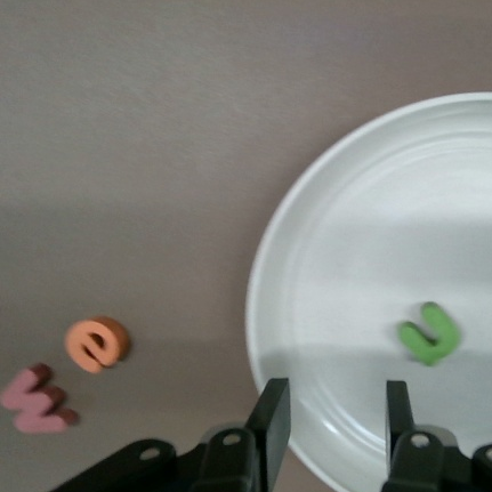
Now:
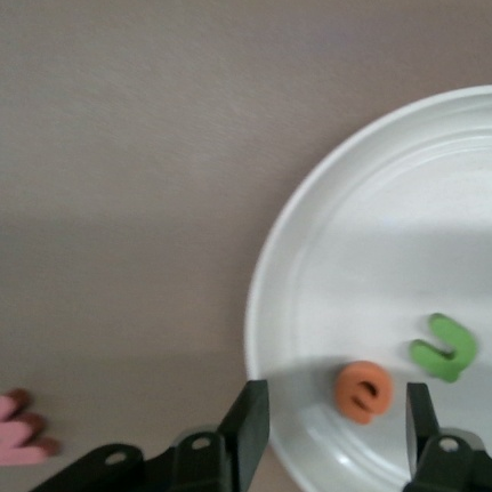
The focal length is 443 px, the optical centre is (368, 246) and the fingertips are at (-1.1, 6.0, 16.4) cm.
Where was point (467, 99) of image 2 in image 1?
[452, 105]
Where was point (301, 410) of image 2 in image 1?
[298, 388]
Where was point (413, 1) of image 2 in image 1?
[403, 11]
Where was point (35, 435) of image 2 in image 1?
[56, 406]
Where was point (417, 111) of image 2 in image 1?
[406, 115]
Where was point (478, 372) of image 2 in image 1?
[461, 356]
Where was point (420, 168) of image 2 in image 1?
[409, 167]
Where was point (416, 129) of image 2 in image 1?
[404, 132]
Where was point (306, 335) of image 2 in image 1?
[303, 319]
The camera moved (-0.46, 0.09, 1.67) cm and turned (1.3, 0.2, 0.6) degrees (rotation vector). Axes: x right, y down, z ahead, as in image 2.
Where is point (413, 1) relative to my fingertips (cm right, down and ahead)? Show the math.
Same point in image 1: (403, 11)
Lens distortion: small
Corrected for the turn = (403, 11) rotated by (-1.3, -0.2, -0.6) degrees = (399, 23)
Shift in y = 23 - 1 = 22 px
Pixels from centre = 23 - 246 = -223 px
Depth = (focal length × move down - pixels from centre × move ahead) / shift = (443 × 0.09 - (-223) × 1.67) / 22 = (39.87 - (-372.41)) / 22 = 412.28 / 22 = 18.7 cm
Right of the camera = (x - centre x) × depth / focal length = (413 - 368) × 18.7 / 443 = 1.9 cm
Down from the camera = (y - centre y) × depth / focal length = (1 - 246) × 18.7 / 443 = -10.3 cm
Offset = (right, down, depth) - fingertips = (1.9, -10.3, 18.7) - (-1.1, 6.0, 16.4) = (3.0, -16.3, 2.3) cm
If I closed now, would that point be between the fingertips? no
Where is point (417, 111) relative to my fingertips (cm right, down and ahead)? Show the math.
Same point in image 1: (406, 115)
Lens distortion: small
Corrected for the turn = (406, 115) rotated by (-1.3, -0.2, -0.6) degrees = (403, 126)
Shift in y = 126 - 111 = 15 px
Pixels from centre = 126 - 246 = -120 px
Depth = (focal length × move down - pixels from centre × move ahead) / shift = (443 × 0.09 - (-120) × 1.67) / 15 = (39.87 - (-200.4)) / 15 = 240.27 / 15 = 16.0 cm
Right of the camera = (x - centre x) × depth / focal length = (417 - 368) × 16.0 / 443 = 1.8 cm
Down from the camera = (y - centre y) × depth / focal length = (111 - 246) × 16.0 / 443 = -4.9 cm
Offset = (right, down, depth) - fingertips = (1.8, -4.9, 16.0) - (-1.1, 6.0, 16.4) = (2.9, -10.9, -0.4) cm
If I closed now, would that point be between the fingertips? no
